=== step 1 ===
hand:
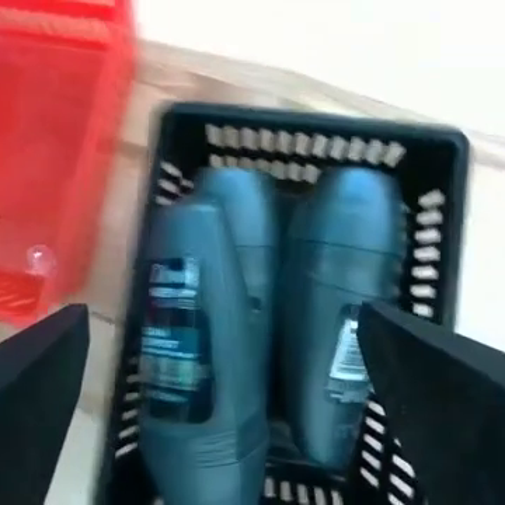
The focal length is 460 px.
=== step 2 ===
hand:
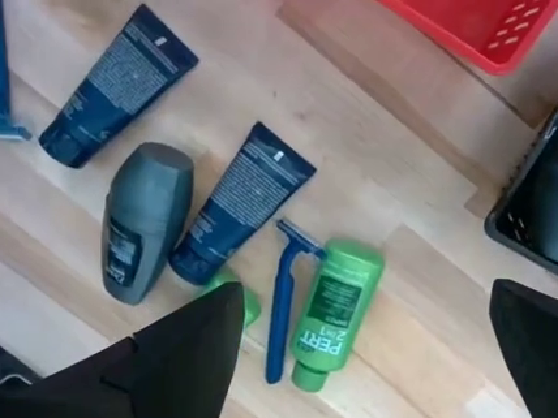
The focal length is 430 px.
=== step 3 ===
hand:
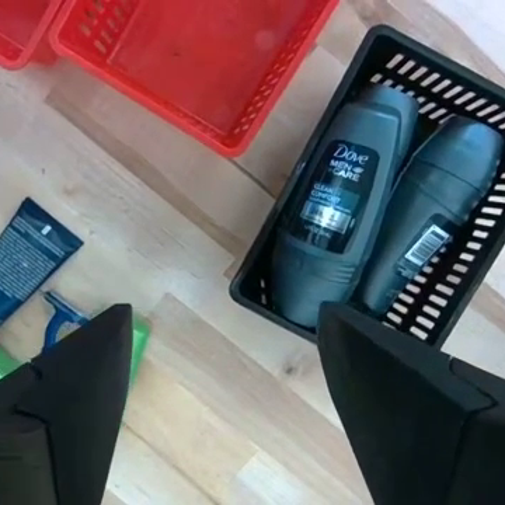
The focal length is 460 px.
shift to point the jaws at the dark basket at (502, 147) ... right: 15.2 centimeters / up: 2.3 centimeters
